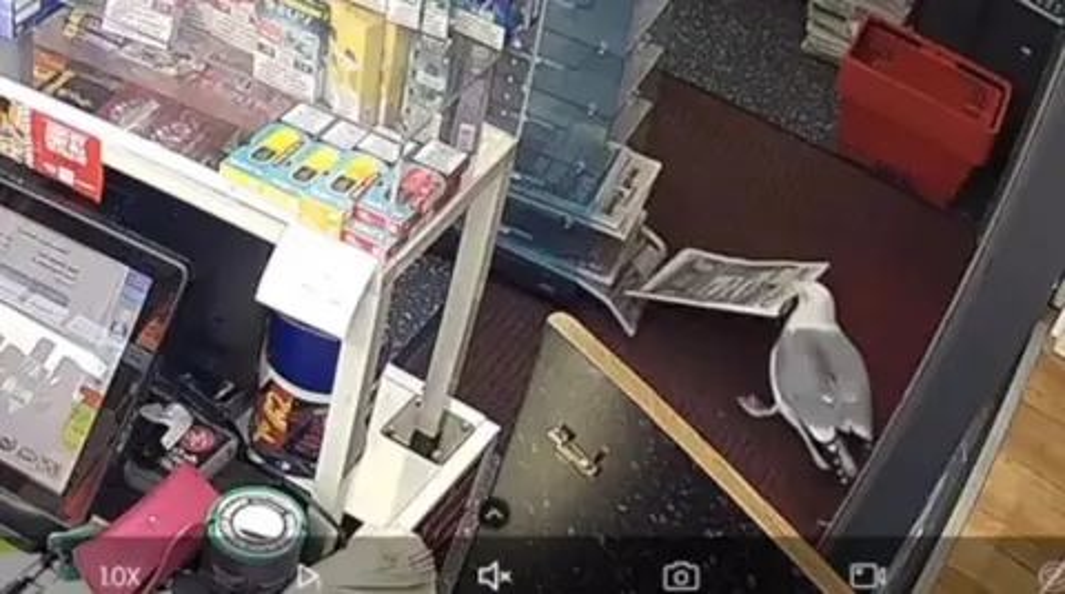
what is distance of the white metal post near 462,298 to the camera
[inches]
143.9
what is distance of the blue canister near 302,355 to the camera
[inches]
142.3
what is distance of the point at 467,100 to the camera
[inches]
132.8
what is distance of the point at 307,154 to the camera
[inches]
130.2
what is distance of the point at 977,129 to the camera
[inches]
205.6
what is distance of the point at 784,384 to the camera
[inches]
189.4
